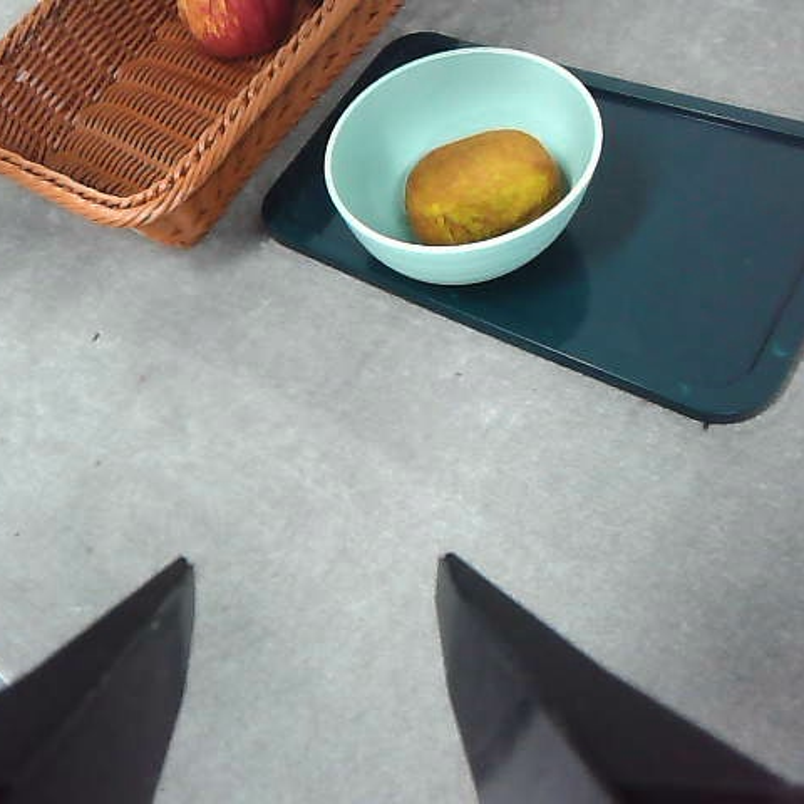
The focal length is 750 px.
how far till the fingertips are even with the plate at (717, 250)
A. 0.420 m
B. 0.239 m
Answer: B. 0.239 m
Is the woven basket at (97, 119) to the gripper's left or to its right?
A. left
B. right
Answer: A. left
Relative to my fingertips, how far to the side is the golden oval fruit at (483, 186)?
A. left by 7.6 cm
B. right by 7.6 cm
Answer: B. right by 7.6 cm
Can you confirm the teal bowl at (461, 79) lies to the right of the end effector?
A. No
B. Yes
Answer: B. Yes
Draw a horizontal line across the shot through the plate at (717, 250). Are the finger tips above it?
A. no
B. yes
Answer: A. no
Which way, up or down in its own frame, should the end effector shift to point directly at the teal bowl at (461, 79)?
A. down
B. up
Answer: B. up
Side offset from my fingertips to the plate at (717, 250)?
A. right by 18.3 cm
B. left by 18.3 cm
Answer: A. right by 18.3 cm
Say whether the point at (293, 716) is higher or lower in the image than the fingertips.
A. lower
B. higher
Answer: A. lower
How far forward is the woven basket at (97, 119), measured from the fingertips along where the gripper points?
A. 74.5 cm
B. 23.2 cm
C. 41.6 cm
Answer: C. 41.6 cm
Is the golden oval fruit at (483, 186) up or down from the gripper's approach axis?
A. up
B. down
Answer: A. up
